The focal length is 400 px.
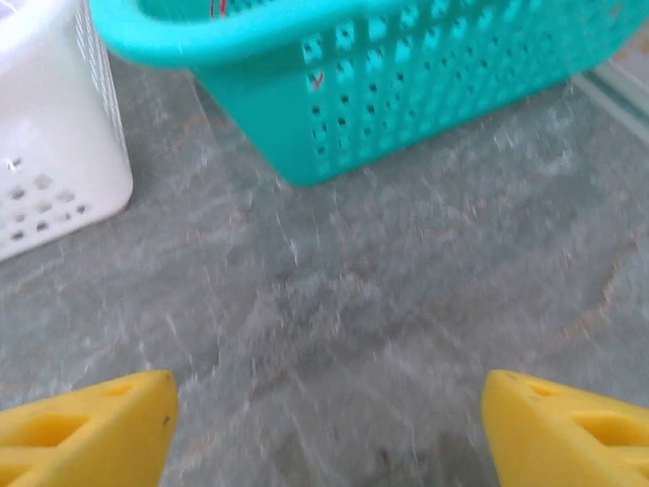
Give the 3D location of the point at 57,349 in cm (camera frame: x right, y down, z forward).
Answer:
(-11.9, 4.8, 17.2)

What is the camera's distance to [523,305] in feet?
0.509

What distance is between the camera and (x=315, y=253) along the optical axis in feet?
0.591

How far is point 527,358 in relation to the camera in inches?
5.71

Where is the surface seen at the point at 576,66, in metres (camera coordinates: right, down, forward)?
(0.127, -0.089, 0.201)

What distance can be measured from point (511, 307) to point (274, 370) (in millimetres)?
96

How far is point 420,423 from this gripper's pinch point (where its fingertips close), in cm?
6.3

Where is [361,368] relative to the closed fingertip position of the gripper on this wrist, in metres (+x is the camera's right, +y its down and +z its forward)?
(0.012, 0.014, 0.058)

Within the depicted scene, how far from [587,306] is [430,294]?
5.9 cm

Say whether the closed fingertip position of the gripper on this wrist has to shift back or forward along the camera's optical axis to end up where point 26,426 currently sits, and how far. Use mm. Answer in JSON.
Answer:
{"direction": "back", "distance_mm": 25}

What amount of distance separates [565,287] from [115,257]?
0.203 metres

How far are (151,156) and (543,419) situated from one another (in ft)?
0.736

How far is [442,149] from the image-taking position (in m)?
0.201

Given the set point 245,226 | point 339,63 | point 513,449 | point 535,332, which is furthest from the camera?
point 245,226

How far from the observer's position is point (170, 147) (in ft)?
0.749

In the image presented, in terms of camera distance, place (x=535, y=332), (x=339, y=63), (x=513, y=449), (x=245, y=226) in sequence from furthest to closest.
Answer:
(x=245, y=226), (x=535, y=332), (x=339, y=63), (x=513, y=449)

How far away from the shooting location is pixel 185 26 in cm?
9.4

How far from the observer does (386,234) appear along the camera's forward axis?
0.180 meters

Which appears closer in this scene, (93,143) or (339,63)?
(339,63)

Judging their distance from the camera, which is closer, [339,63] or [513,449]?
[513,449]

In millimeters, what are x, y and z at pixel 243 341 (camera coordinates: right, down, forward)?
(-35, 42, 163)

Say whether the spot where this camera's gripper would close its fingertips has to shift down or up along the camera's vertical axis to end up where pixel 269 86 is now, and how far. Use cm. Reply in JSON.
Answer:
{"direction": "up", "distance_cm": 8.3}

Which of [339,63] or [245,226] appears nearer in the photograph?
[339,63]

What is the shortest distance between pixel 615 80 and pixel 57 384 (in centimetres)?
31.1

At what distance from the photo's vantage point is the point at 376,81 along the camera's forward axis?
0.142 meters

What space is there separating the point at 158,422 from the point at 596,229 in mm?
177

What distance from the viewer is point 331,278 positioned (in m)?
0.172
